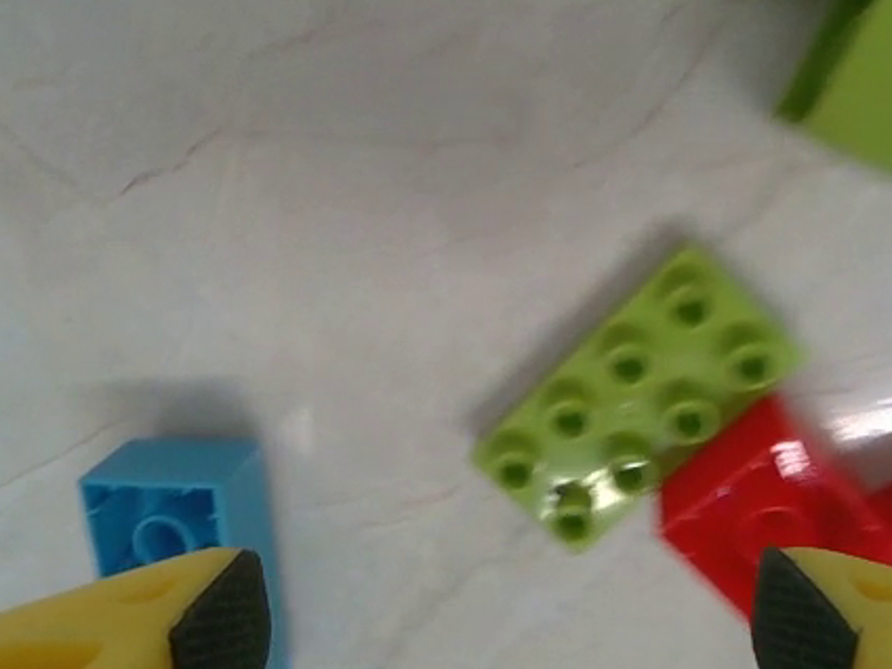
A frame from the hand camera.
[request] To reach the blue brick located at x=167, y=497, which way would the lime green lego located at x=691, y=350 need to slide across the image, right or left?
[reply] left
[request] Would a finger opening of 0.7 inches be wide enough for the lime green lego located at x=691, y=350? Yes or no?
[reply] no
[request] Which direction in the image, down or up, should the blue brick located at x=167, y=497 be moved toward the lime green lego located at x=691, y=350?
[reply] up
